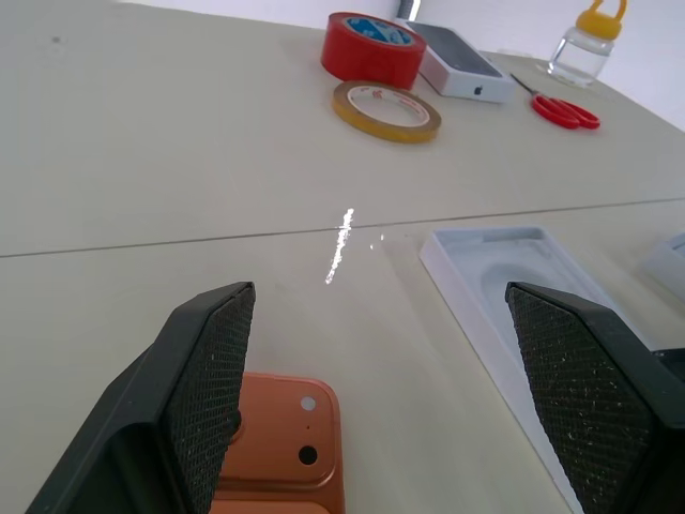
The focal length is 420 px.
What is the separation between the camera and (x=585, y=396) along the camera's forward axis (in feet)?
0.23

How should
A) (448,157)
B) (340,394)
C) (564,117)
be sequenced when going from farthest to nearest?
(564,117) > (448,157) > (340,394)

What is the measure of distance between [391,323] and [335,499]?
0.316ft

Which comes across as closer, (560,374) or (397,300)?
(560,374)

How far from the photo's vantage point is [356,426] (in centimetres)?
17.8

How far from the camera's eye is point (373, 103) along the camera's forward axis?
42.0 centimetres

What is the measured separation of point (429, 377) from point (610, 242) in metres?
0.23

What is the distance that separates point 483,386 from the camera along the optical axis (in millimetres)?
208

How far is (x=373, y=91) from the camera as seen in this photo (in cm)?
43.0

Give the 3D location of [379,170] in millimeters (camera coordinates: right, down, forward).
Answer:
(29, -71, 334)

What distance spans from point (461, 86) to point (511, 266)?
28.8cm

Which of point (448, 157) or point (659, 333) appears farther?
point (448, 157)

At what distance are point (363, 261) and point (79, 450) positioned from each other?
20.5 centimetres

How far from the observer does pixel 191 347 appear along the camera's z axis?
6.8cm

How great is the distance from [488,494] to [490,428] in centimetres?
3.0

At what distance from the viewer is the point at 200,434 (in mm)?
68

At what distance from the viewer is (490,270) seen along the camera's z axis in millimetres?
274

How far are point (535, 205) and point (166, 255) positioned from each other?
28.9 centimetres

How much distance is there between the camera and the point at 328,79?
444 mm

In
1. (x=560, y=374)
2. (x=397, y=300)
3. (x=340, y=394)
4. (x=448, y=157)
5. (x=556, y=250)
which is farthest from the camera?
(x=448, y=157)

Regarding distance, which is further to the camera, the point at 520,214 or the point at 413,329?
the point at 520,214

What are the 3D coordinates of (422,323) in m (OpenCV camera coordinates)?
(0.043, 0.034, 0.228)

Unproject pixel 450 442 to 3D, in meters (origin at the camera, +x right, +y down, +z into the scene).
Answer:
(0.046, 0.079, 0.181)
